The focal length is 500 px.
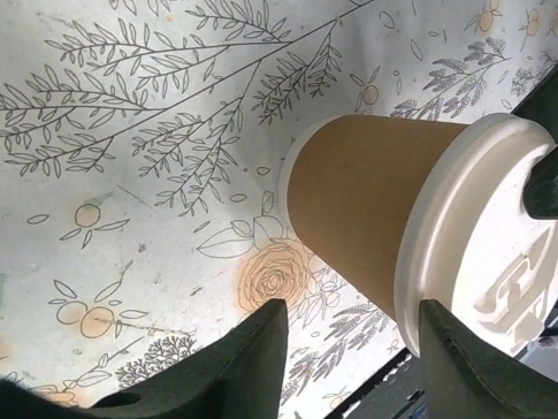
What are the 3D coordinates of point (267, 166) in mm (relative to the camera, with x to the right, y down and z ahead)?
(-4, -18, 214)

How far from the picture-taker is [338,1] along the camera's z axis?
20.9 cm

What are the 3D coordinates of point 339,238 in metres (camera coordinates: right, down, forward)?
(0.022, 0.011, 0.178)

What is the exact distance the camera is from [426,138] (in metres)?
0.150

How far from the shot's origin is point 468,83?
26.8cm

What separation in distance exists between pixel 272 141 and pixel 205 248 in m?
0.052

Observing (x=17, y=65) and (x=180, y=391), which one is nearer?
(x=180, y=391)

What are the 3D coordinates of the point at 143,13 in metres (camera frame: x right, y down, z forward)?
(-0.043, -0.063, 0.172)

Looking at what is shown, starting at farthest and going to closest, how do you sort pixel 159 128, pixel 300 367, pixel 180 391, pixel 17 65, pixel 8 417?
pixel 300 367 → pixel 159 128 → pixel 17 65 → pixel 180 391 → pixel 8 417

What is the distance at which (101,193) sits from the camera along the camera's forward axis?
182 mm

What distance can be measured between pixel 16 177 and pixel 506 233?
152 millimetres

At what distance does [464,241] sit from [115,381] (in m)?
0.151

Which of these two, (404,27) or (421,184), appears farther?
(404,27)

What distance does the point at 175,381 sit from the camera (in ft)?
0.282

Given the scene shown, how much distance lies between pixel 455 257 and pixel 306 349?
148mm

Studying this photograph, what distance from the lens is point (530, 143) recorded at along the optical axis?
139 millimetres

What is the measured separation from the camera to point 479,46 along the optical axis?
0.263m

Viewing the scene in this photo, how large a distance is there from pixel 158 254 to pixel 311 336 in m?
0.100

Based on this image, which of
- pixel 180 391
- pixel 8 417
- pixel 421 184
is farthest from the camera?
pixel 421 184

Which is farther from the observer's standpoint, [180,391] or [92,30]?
[92,30]

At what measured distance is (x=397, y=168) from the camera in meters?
0.151

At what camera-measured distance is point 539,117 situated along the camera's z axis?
0.186 m

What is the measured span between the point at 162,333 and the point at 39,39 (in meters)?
0.115
